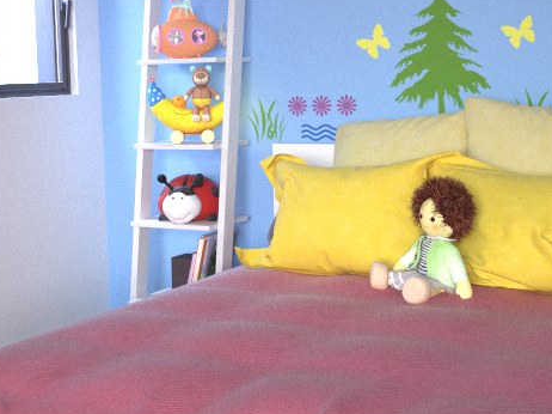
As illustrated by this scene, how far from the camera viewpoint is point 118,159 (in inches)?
168

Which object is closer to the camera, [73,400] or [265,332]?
[73,400]

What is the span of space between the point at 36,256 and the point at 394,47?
1.53m

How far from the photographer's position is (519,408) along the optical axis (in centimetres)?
190

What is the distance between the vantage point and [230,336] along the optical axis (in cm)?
238

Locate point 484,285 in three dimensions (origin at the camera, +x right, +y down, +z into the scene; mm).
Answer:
(555, 209, 2885)

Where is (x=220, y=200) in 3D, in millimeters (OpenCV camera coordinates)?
(-199, -23, 3761)

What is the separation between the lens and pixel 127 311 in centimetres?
273

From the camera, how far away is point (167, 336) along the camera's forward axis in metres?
2.45

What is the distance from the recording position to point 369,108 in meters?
3.75

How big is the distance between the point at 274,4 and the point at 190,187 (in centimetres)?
74

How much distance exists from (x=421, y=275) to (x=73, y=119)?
1.80m

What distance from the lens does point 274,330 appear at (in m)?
2.44

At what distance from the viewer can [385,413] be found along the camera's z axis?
1.91 meters

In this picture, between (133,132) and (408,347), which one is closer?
(408,347)

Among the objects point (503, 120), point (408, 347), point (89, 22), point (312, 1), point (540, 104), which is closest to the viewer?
point (408, 347)

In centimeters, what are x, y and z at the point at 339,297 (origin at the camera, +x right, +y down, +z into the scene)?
(17, 24, 284)

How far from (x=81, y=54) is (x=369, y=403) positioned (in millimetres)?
2591

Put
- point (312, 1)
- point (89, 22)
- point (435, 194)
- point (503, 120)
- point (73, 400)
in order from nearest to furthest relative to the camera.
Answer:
point (73, 400), point (435, 194), point (503, 120), point (312, 1), point (89, 22)

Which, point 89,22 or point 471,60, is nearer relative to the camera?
point 471,60

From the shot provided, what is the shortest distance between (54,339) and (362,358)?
2.44ft

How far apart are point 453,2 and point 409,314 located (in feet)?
4.57

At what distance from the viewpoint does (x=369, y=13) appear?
3.71 m
